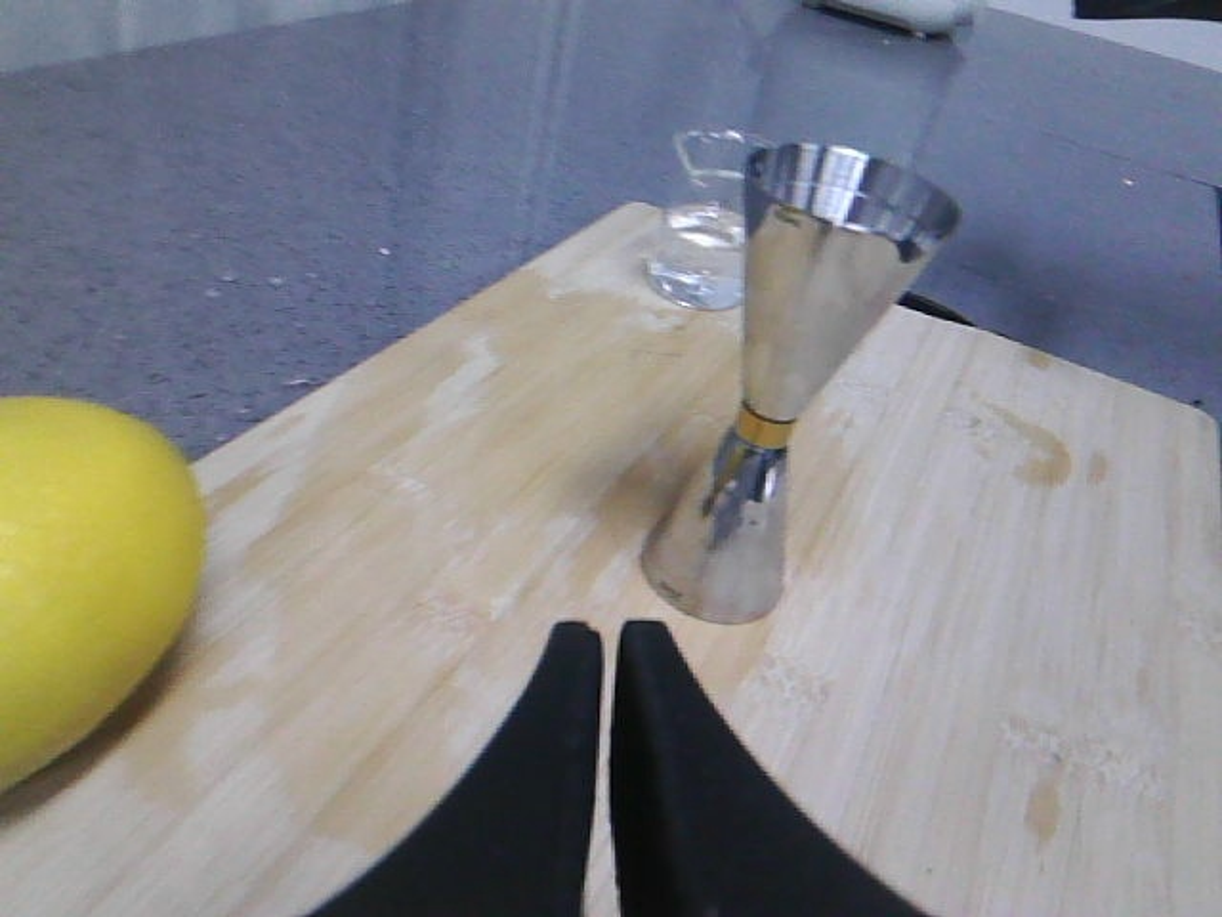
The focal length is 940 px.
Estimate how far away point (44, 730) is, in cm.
16.1
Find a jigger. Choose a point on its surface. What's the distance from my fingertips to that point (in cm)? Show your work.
Where the fingertips would meet: at (608, 687), depth ≈ 11.6 cm
Jigger: at (781, 402), depth ≈ 22.2 cm
Forward = object depth - fingertip depth = 22.2 - 11.6 = 10.6 cm
Right of the fingertips ≈ 4.1 cm
Down from the fingertips ≈ -3.7 cm
Total distance = sqrt(forward^2 + right^2 + down^2) = sqrt(10.6^2 + 4.1^2 + (-3.7)^2) = 12.0 cm
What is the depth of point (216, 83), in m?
0.542
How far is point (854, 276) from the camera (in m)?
0.191
